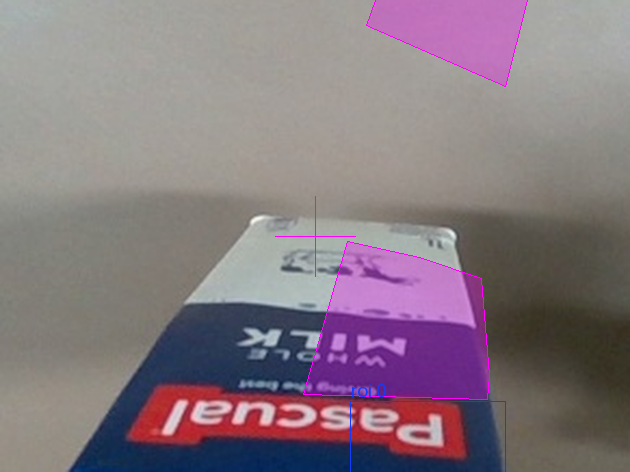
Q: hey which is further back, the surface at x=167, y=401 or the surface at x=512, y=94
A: surface at x=512, y=94
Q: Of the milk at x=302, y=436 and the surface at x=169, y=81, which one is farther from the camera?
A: surface at x=169, y=81
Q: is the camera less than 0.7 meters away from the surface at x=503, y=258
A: Yes
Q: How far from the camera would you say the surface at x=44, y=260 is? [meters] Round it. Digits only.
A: 0.44
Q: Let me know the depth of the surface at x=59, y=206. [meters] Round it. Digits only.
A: 0.44
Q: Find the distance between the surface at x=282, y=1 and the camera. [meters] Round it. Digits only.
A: 0.42
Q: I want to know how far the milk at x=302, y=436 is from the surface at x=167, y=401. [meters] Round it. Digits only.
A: 0.03
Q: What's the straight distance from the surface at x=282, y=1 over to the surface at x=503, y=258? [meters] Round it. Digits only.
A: 0.17
